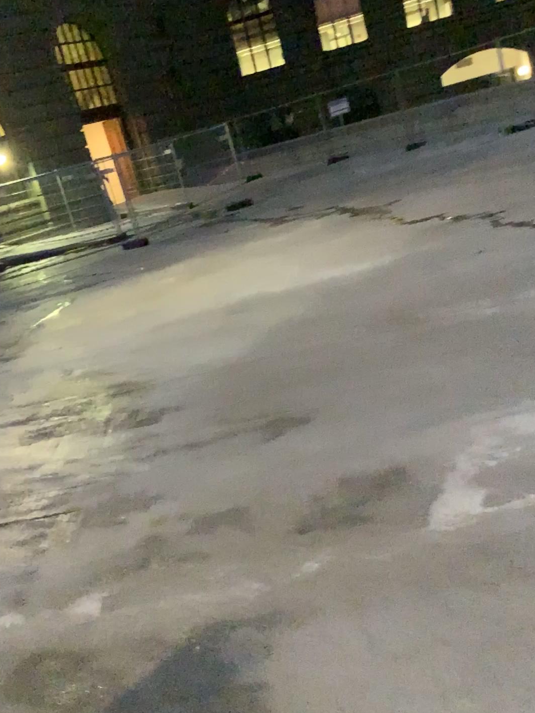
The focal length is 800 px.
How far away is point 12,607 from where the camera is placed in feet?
10.5

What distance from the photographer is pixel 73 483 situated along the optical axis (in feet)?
14.4

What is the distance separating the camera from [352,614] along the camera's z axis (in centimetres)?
259

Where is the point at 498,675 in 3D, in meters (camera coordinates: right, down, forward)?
(0.62, 0.86, 2.15)

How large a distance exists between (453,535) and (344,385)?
2.00m

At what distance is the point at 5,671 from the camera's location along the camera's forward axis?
277 cm

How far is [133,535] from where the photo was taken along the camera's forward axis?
3.57 metres

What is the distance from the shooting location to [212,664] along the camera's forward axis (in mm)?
2521

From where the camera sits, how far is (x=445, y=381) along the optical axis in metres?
4.46

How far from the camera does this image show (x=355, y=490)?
3464 mm

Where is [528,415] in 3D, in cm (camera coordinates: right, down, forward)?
(122, 28, 375)

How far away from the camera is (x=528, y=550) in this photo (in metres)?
2.69

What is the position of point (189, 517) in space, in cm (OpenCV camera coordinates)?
(-35, 73, 362)

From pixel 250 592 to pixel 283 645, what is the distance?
377mm
